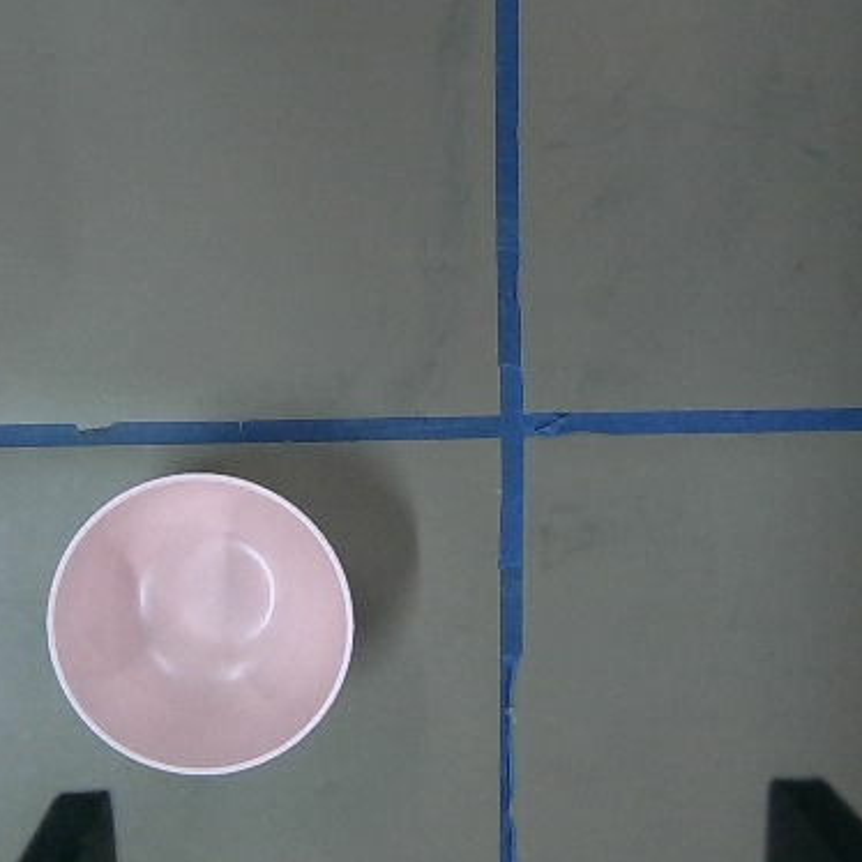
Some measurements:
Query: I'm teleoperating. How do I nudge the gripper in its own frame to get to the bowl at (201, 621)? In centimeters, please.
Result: 8.1cm left; 5.9cm down; 30.0cm forward.
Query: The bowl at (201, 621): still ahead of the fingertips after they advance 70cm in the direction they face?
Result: No.
